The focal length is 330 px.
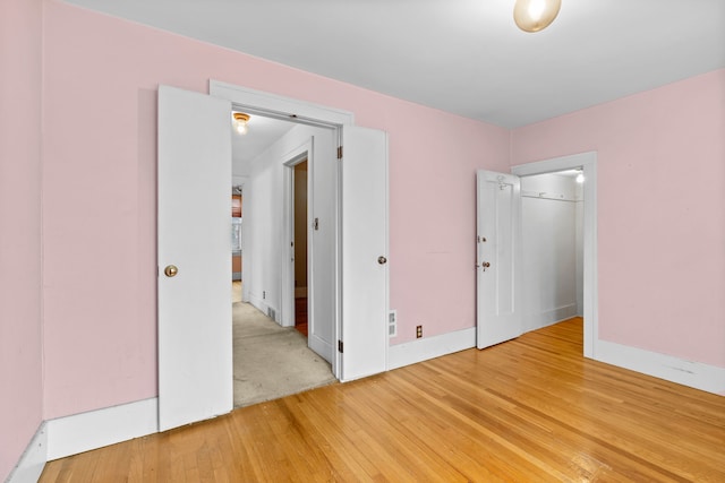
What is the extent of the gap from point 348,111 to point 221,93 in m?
0.99

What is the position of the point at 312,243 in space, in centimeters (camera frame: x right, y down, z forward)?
(-54, 2, 353)

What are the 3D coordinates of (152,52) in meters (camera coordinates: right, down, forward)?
(-1.27, -1.15, 1.98)

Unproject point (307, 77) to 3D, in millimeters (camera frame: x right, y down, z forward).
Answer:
(-423, -1264, 2514)

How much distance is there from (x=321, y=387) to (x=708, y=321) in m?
3.08

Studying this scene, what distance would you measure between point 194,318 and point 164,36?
69.0 inches

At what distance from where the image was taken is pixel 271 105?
234 cm

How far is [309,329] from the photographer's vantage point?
137 inches

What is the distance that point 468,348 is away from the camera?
3.49m

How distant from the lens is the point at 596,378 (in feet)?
9.03

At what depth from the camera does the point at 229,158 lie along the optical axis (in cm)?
213

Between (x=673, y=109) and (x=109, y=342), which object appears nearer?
(x=109, y=342)

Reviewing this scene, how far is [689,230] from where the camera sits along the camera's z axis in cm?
265

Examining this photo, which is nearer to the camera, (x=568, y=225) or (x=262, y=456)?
(x=262, y=456)

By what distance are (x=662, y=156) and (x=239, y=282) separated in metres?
8.82

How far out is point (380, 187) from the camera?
2.79 meters

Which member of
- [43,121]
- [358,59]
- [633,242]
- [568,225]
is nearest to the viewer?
[43,121]

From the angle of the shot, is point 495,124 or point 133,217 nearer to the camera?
point 133,217

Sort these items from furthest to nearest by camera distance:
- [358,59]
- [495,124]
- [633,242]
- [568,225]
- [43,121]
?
[568,225] → [495,124] → [633,242] → [358,59] → [43,121]

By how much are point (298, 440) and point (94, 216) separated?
1.72m

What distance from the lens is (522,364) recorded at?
3029mm

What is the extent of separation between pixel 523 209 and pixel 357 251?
258 cm

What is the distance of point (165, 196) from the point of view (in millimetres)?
1944
